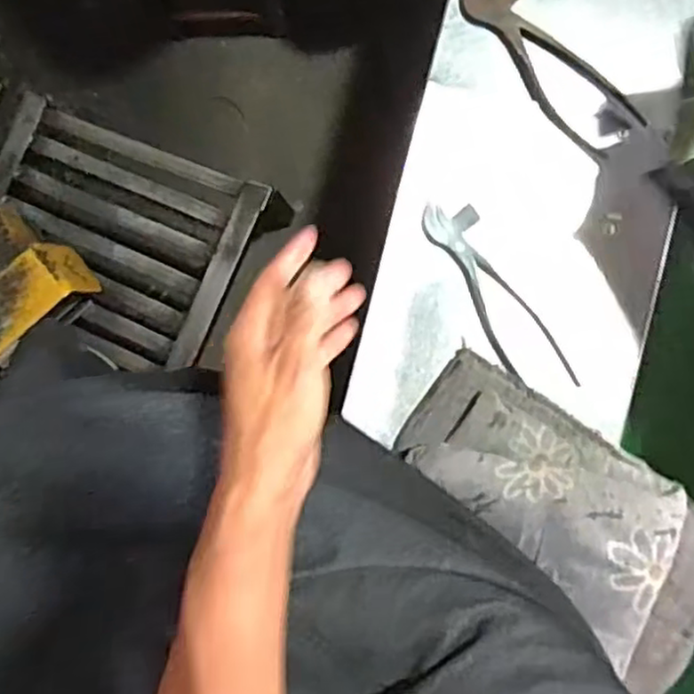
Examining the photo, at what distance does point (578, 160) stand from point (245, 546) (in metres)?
0.425

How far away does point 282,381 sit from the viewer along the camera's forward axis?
40.3 centimetres

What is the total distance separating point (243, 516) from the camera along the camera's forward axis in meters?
0.388

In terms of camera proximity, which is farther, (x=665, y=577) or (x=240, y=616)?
(x=665, y=577)

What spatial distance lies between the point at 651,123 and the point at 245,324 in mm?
395

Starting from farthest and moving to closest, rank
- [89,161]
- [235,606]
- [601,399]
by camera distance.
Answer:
[89,161], [601,399], [235,606]

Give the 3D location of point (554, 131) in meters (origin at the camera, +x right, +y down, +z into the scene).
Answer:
(0.176, -0.186, 0.611)

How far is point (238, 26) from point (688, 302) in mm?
1013

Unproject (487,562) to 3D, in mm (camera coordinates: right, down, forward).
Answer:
(90, 139, 504)

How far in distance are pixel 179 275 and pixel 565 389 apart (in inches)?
27.65

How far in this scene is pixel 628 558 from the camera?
55.5 centimetres

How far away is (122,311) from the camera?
3.672 ft

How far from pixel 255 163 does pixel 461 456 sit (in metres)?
0.964

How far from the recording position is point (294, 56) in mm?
1278

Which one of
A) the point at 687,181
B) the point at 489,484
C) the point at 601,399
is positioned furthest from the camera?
the point at 601,399

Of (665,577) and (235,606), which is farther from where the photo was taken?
(665,577)

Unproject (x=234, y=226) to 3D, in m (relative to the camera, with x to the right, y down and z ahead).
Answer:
(-0.178, -0.190, 1.083)

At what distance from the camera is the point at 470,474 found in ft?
1.803

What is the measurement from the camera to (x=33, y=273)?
3.141 ft

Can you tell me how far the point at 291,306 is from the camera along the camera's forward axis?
42.4 centimetres

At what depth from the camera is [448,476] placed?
55.1 cm

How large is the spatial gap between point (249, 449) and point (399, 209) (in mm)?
294

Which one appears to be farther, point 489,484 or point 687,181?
point 489,484
